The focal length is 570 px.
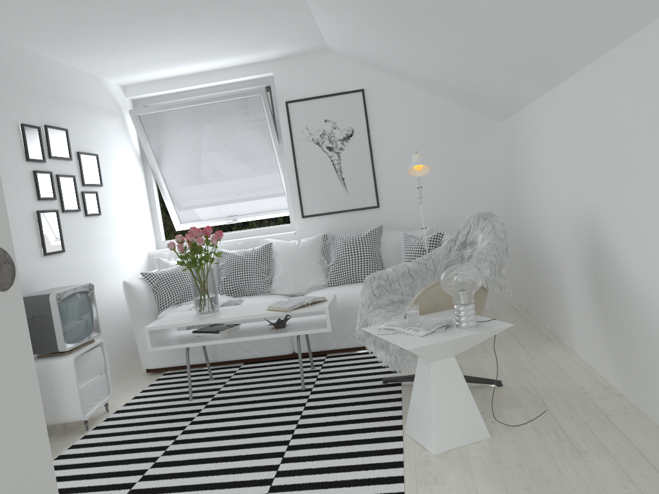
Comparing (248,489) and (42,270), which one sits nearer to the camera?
(248,489)

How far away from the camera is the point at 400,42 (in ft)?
12.5

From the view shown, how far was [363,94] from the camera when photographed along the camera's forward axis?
16.7 feet

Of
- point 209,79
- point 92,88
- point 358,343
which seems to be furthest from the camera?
point 209,79

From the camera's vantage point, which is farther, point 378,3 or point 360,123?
point 360,123

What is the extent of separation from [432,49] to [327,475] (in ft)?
8.59

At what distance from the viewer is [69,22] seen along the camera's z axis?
358 cm

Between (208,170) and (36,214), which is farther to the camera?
(208,170)

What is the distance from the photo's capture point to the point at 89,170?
4.55 meters

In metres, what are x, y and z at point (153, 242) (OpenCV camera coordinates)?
(-1.72, -0.04, 5.56)

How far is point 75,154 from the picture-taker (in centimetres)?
439

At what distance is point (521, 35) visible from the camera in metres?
2.72

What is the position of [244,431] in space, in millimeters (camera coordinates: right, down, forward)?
(-452, 984, 3045)

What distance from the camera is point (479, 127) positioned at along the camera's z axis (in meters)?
5.03

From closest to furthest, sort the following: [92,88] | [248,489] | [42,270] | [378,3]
[248,489] → [378,3] → [42,270] → [92,88]

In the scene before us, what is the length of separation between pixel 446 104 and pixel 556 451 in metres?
3.42

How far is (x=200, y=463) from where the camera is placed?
2.72 meters

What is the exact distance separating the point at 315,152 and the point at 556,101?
2.40 metres

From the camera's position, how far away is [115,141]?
5.06 m

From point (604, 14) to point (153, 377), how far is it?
3779mm

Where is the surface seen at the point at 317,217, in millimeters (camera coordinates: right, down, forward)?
(-110, -276, 5269)

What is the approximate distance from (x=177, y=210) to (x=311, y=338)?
2401 mm

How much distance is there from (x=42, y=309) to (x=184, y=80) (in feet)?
9.15
